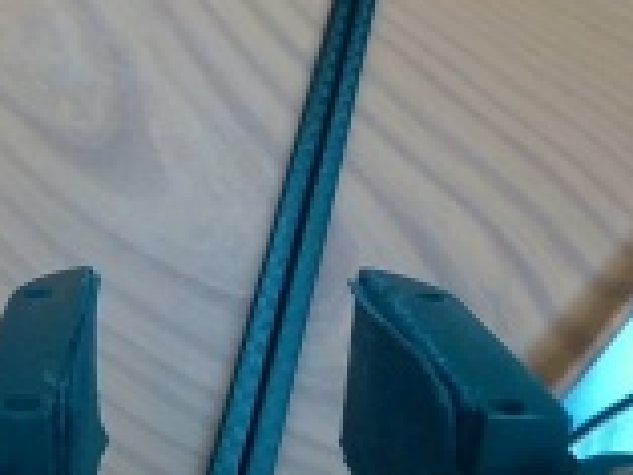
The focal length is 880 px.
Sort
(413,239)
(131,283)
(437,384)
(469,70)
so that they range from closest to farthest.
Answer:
(437,384)
(131,283)
(413,239)
(469,70)

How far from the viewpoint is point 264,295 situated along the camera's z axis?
179mm

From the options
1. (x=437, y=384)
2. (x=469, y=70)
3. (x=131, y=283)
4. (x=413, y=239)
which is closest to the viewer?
(x=437, y=384)

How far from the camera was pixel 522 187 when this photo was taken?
0.208 metres

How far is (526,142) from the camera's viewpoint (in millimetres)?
214

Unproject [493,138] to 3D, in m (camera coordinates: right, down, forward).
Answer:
(0.039, -0.022, 0.212)

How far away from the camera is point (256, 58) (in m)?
0.207

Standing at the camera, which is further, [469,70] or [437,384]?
[469,70]

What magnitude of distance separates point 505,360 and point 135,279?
0.337 feet

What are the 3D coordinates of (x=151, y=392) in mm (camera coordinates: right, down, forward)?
(-32, 30, 165)

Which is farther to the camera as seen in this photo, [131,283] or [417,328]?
[131,283]

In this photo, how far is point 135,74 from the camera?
0.197 m

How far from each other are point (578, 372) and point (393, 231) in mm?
46

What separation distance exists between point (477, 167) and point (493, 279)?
2.8cm

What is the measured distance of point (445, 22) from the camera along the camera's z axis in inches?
8.87

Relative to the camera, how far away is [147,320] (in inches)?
6.74

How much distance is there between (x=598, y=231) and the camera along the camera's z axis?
0.207 m

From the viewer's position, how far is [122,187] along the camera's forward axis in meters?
0.183

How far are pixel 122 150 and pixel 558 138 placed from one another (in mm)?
100

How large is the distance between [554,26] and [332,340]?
0.340 feet

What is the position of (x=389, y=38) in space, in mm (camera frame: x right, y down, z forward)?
(16, -47, 219)
